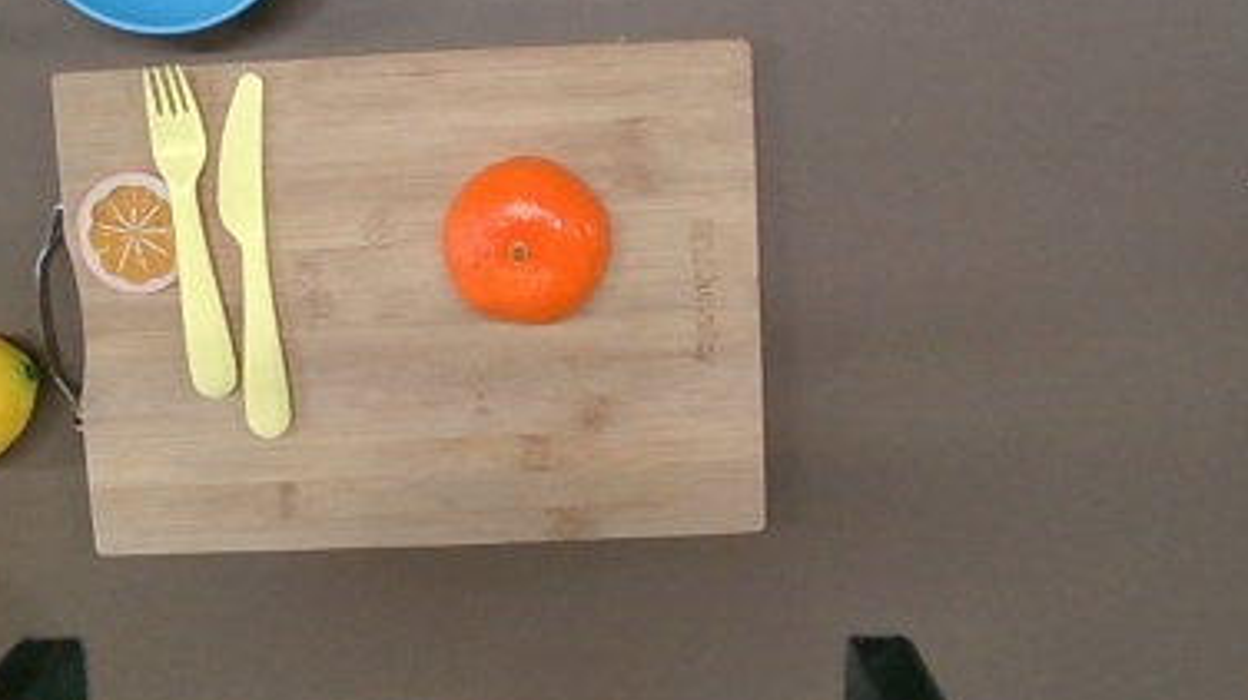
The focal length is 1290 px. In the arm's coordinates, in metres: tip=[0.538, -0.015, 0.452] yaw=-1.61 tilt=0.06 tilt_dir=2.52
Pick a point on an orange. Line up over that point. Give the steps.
Orange: pixel (529, 240)
Going straight down, the gripper lands at: (559, 195)
Offset right in the image: about -0.013 m
Offset up in the image: about -0.018 m
Image right, in the arm's axes = (cos(yaw), sin(yaw)) = (cos(-1.61), sin(-1.61)) = (-0.039, -0.999)
Image up, in the arm's axes = (-sin(yaw), cos(yaw)) = (0.999, -0.039)
Move = offset right * image right + offset up * image up = -0.013 * (-0.039, -0.999) + (-0.018) * (0.999, -0.039) = (-0.017, 0.014) m
Goal = tip + move = (0.538, -0.015) + (-0.017, 0.014) = (0.521, -0.001) m
Distance to move = sqrt((-0.017)^2 + 0.014^2) = 0.022 m
Lined up before moving (within 0.02 m)? 0.022 >= 0.02, so no
